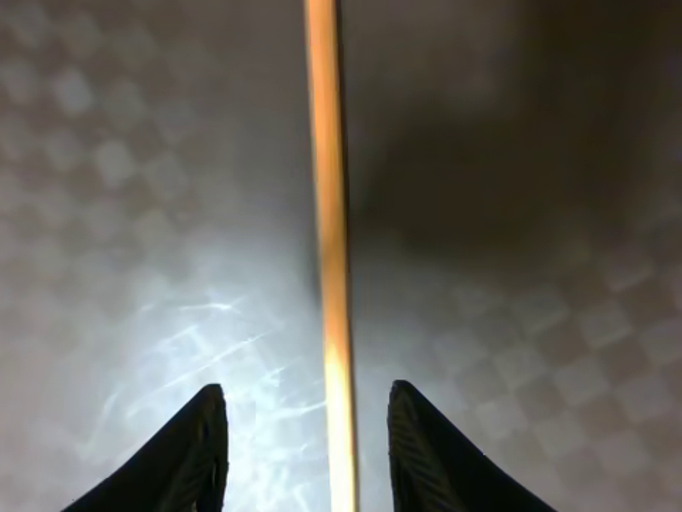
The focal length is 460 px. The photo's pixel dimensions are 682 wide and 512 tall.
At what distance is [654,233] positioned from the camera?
13.1 centimetres

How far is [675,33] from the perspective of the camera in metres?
0.12

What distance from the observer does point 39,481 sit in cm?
15.3

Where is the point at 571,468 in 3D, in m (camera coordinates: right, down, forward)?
(0.067, 0.062, 0.142)

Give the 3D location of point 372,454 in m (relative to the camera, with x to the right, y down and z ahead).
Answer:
(0.010, 0.061, 0.144)

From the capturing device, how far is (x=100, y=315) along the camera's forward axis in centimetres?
14.2

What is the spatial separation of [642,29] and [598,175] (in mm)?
37

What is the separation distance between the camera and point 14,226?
13.9 centimetres

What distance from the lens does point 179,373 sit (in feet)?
0.47

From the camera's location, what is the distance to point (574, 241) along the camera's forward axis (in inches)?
5.22

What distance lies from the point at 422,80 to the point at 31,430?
0.17m

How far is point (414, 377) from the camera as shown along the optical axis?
140 mm

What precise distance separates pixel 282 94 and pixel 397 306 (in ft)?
0.23

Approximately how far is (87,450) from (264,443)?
0.06 meters

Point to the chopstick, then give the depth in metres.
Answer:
[330,256], 0.136 metres
